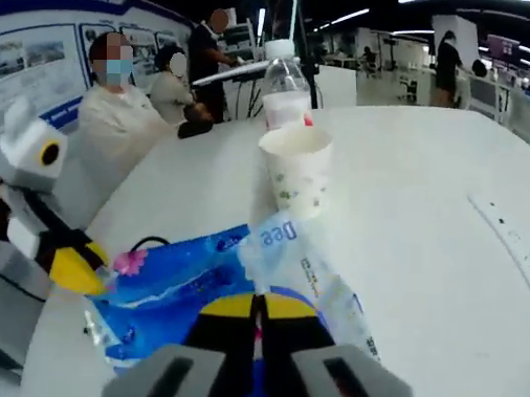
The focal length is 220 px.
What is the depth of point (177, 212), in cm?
28.0
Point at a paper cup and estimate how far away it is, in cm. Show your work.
Pixel: (294, 182)
Edges: (269, 172), (329, 172)
Size in pixels = 329 − 269 = 60 px
Real size ≈ 5.6 cm
Distance from the camera = focal length × real size / size in pixels = 220 × 5.6 / 60 = 20.5 cm
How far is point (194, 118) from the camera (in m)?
1.76
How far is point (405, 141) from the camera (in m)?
0.34
